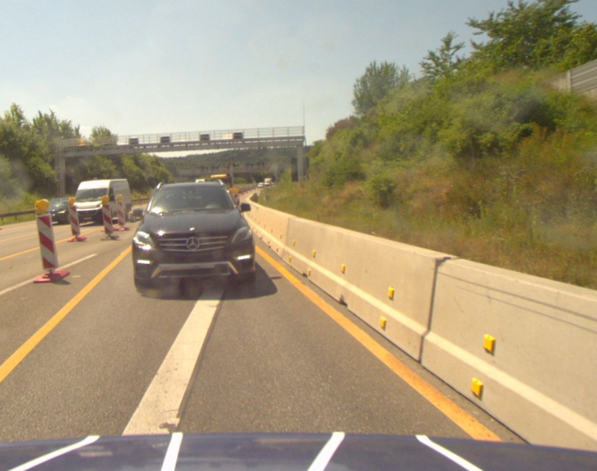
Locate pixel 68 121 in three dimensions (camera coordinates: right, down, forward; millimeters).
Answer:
(-32766, -16277, 61210)

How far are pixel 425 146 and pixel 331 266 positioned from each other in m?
14.5

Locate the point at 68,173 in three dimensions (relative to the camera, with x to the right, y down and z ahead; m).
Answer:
(-25.56, -6.72, 47.94)

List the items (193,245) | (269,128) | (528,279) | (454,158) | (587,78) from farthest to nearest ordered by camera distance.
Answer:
(269,128)
(587,78)
(454,158)
(528,279)
(193,245)

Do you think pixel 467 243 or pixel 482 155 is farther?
pixel 482 155

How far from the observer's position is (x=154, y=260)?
665 cm

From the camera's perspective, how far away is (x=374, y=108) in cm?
4688

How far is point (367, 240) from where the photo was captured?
14.3m

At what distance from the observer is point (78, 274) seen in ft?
30.0

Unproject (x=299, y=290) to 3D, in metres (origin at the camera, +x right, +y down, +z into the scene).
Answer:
(-0.11, 0.87, 7.99)

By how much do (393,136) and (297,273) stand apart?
1541cm

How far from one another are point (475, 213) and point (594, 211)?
10.7 ft

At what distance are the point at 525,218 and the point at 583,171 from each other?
2.24m

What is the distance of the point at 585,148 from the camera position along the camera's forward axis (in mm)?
15387

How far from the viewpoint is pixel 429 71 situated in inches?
1259

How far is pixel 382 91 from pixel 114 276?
46.1m

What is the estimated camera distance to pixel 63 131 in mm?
60328

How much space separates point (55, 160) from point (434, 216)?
52008mm

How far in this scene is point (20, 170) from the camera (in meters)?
45.9

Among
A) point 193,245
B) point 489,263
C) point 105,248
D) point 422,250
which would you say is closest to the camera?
point 193,245

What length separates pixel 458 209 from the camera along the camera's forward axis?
1510cm

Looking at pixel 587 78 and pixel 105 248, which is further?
pixel 587 78

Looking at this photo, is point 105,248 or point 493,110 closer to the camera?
point 105,248
